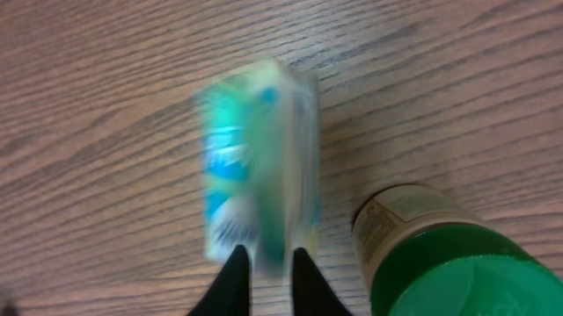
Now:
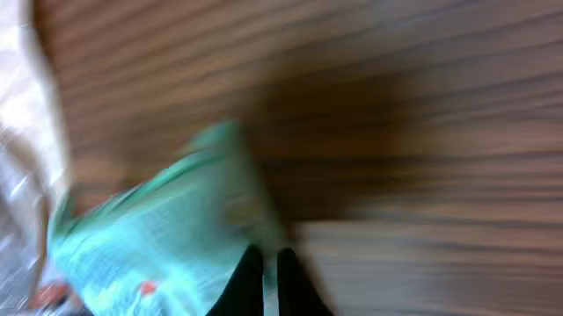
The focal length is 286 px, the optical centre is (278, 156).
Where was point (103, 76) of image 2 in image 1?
out of view
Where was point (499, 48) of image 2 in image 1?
[122, 258]
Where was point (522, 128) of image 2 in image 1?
[141, 286]
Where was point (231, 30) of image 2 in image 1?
[20, 253]
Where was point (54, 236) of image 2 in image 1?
out of view
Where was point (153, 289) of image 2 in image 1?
out of view
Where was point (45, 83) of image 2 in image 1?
out of view
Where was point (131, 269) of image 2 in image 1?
out of view
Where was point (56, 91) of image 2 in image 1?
out of view
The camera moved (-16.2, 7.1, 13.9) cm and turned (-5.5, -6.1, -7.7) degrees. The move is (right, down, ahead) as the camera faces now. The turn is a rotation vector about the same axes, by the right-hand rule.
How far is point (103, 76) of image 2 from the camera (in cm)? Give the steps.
Match in image 1: out of view, so can't triangulate
Depth by eye ≈ 11.6 cm
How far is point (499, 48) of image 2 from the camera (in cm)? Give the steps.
Match in image 1: (122, 258)
Lens distortion: small
With the camera's turn undone = (122, 258) rotated by (5.5, 6.1, 7.7) degrees = (153, 206)
Disparity in x = 153 − 499 = -346 px
Pixels from centre = 153 − 278 = -125 px
Depth = (focal length × move right − pixels from centre × move ahead) ÷ disparity = (286 × (-16.2) − (-125) × 13.9) ÷ (-346) = (-4633.2 − (-1737.5)) ÷ (-346) = -2895.7 ÷ (-346) = 8.4 cm
